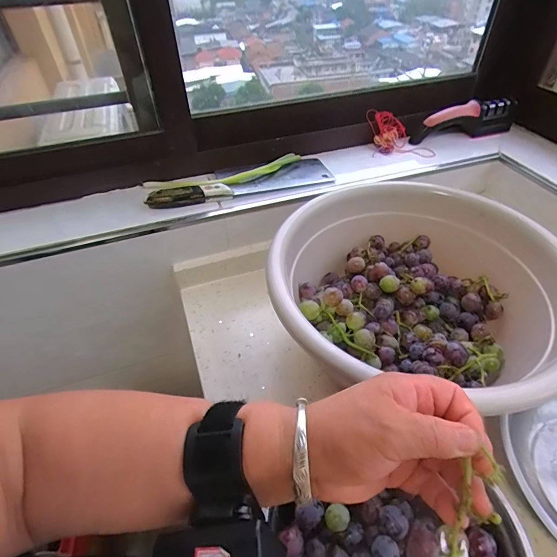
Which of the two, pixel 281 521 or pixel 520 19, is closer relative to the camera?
pixel 281 521

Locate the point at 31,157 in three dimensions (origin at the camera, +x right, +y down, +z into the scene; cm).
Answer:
(-35.5, -17.3, 52.3)

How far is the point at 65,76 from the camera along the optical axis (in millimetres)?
2162

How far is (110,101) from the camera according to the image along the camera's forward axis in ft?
1.740

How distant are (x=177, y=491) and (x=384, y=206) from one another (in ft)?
1.512

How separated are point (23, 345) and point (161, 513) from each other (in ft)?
1.634

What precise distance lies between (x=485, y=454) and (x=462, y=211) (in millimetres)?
398

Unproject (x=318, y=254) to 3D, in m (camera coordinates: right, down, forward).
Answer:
(0.059, -0.035, 0.533)

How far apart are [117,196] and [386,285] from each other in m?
0.441

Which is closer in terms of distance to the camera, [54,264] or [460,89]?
[54,264]

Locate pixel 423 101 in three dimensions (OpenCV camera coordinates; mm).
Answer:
(283, -345, 709)

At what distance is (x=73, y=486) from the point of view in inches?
8.45

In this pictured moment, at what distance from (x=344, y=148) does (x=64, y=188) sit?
47.5 centimetres

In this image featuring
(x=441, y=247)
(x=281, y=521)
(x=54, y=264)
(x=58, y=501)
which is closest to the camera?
(x=58, y=501)

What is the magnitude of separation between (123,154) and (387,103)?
474 millimetres

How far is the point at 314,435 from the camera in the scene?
8.03 inches

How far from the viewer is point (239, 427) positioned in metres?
0.218

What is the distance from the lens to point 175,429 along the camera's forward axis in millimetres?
223

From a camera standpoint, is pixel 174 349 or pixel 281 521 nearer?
pixel 281 521

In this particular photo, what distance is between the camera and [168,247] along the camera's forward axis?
546 mm

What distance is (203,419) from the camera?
22.6 cm

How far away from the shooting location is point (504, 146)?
0.668 meters

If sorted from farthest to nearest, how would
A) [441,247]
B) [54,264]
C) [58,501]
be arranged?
[441,247]
[54,264]
[58,501]
